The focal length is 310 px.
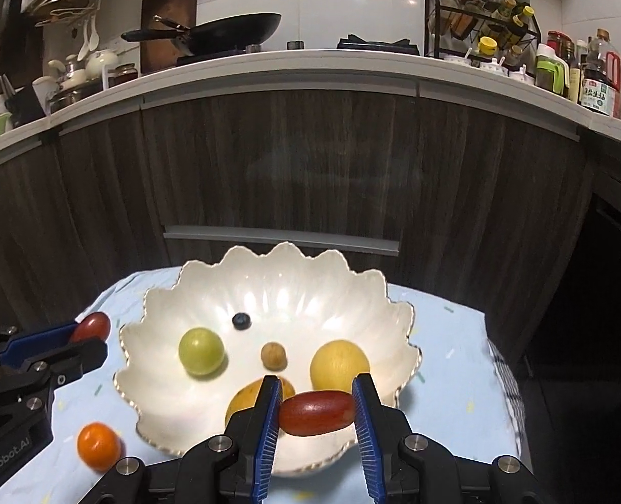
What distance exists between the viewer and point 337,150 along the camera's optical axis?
585mm

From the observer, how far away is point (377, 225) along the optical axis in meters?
0.646

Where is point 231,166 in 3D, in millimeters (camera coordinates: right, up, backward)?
(-166, 187, -640)

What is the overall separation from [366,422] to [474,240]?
0.629 metres

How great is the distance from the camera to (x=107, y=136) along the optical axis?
25.27 inches

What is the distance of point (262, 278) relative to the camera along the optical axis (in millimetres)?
383

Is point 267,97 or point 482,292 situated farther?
point 482,292

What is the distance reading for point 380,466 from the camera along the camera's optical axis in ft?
0.204

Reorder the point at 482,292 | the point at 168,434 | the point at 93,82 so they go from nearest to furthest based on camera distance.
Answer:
the point at 168,434
the point at 482,292
the point at 93,82

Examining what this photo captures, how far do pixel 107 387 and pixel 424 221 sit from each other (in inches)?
24.14

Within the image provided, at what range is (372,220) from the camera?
0.644 meters

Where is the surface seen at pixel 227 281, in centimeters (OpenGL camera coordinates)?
(-10.1, -3.5, -37.5)

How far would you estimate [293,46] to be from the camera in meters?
0.581

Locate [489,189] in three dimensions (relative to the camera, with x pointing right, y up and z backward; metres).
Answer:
(0.354, 0.138, -0.548)

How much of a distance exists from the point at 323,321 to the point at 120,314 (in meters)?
0.282

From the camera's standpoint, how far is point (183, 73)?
52.7 centimetres

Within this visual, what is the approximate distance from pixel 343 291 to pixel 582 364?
1.953 feet

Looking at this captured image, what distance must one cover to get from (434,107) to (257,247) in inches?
19.16

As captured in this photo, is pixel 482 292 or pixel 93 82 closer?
pixel 482 292

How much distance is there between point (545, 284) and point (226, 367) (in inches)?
28.10

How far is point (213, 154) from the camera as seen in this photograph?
63.5 centimetres

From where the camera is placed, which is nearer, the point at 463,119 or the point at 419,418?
the point at 419,418

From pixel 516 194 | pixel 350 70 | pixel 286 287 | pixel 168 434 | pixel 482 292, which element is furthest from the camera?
pixel 482 292
